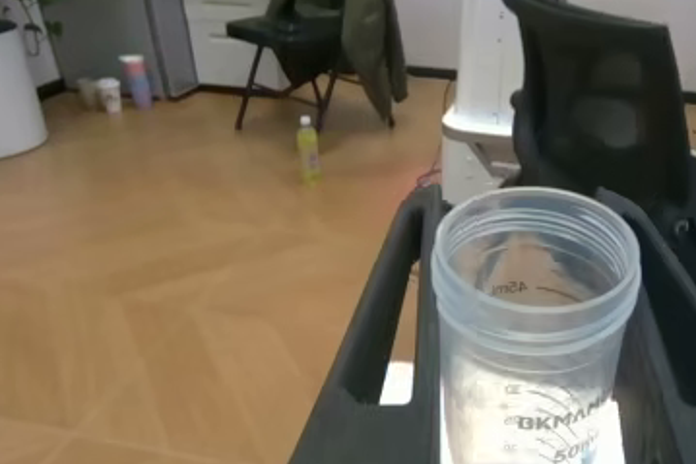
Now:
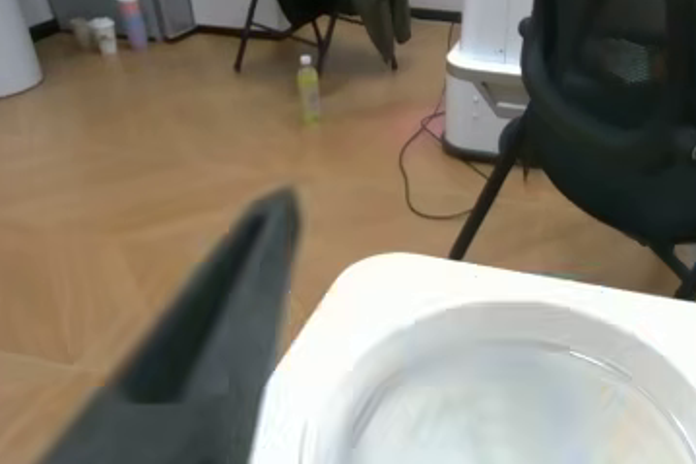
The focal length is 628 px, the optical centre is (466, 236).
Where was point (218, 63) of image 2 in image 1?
[219, 121]
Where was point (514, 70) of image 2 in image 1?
[507, 134]
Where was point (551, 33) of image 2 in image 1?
[541, 111]
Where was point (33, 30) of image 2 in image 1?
[41, 90]
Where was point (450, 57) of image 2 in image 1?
[446, 119]
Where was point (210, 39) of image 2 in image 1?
[212, 97]
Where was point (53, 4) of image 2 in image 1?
[60, 65]
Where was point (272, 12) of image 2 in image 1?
[273, 72]
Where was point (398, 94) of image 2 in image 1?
[395, 151]
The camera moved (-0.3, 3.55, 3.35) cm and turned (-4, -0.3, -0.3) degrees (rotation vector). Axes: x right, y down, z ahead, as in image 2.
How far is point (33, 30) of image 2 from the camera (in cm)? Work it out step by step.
Match in image 1: (41, 90)
Lens distortion: small
With the camera's turn undone = (41, 90) rotated by (4, 0.3, 0.3) degrees = (39, 41)
Disparity in y = 41 - 30 = 11 px
Pixels from centre = 41 - 236 = -195 px
Depth = (focal length * move down - pixels from centre * move ahead) / disparity = (628 * 3.55 - (-195) * 3.35) / 11 = (2229.4 - (-653.25)) / 11 = 2882.65 / 11 = 262.1 cm
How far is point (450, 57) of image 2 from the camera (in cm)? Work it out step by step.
Match in image 1: (446, 119)
Lens distortion: small
With the camera's turn undone = (446, 119) rotated by (4, 0.3, 0.3) degrees = (450, 73)
Disparity in y = 73 - 57 = 16 px
Pixels from centre = 73 - 236 = -163 px
Depth = (focal length * move down - pixels from centre * move ahead) / disparity = (628 * 3.55 - (-163) * 3.35) / 16 = (2229.4 - (-546.05)) / 16 = 2775.45 / 16 = 173.5 cm
